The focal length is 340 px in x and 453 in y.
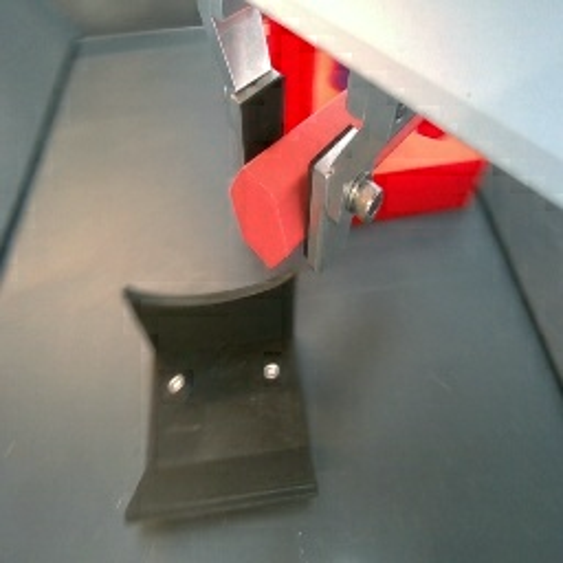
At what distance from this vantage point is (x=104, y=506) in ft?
0.800

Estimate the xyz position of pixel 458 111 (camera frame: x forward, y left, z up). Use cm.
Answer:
(6.1, -3.3, 2.3)

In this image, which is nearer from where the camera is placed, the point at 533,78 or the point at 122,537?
the point at 533,78

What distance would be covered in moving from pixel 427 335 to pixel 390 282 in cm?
4.8

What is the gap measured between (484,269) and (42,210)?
45.5 cm

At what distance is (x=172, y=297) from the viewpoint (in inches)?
9.70

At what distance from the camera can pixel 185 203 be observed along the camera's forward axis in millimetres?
368

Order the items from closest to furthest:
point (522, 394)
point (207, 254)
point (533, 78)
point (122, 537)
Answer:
point (533, 78) → point (122, 537) → point (522, 394) → point (207, 254)

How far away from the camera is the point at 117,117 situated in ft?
1.423

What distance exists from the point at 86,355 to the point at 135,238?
0.326 feet

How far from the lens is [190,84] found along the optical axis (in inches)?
18.10

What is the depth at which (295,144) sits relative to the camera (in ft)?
0.424

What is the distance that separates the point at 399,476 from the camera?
248 millimetres

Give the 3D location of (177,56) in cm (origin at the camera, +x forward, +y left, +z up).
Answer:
(49.0, 14.1, 24.3)

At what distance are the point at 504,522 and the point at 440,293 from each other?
0.461 feet

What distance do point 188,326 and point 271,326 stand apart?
65 mm

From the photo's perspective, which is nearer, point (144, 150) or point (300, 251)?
point (300, 251)

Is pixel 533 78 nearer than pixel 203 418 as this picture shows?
Yes

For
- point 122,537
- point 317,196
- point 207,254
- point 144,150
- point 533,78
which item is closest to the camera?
point 533,78

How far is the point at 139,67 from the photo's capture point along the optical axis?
18.93 inches

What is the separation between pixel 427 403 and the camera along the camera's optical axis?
27.0 centimetres

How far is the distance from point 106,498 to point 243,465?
0.102 metres

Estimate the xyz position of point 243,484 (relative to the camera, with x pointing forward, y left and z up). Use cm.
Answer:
(22.1, 2.1, -9.9)
